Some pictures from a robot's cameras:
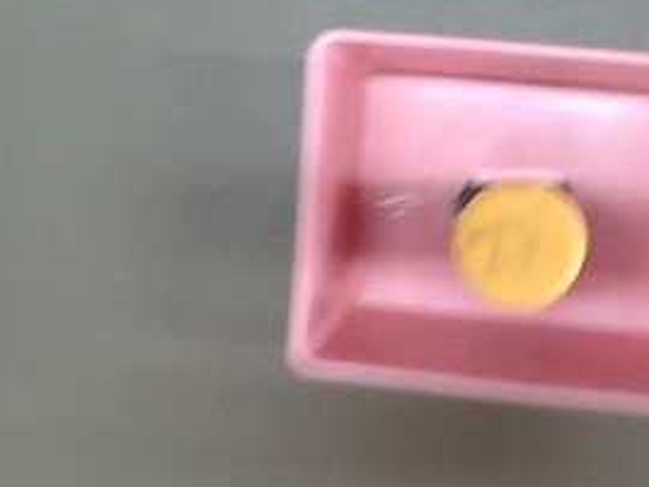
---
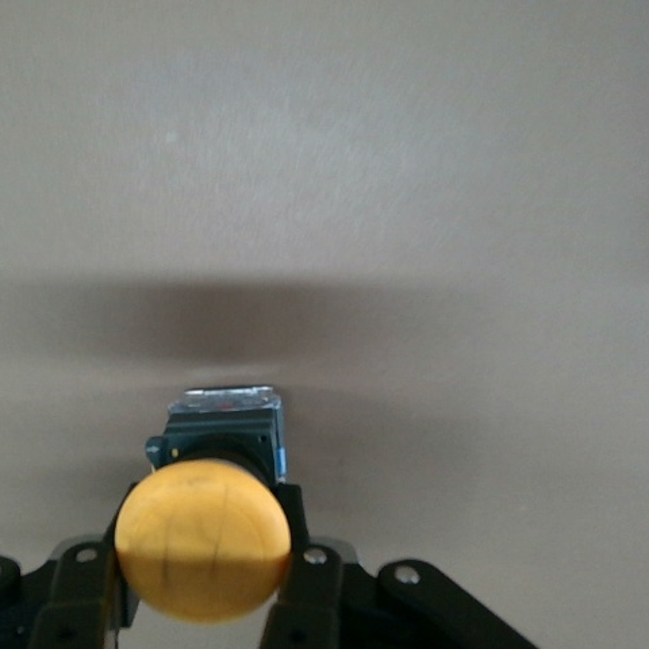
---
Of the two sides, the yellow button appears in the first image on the right.
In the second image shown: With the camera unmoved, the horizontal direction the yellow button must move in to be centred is right.
